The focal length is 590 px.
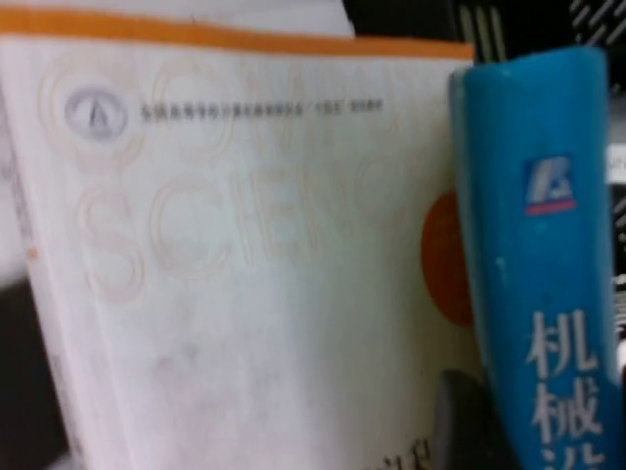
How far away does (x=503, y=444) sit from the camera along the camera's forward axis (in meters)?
0.083

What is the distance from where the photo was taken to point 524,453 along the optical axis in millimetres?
88

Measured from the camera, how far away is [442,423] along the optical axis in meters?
0.092
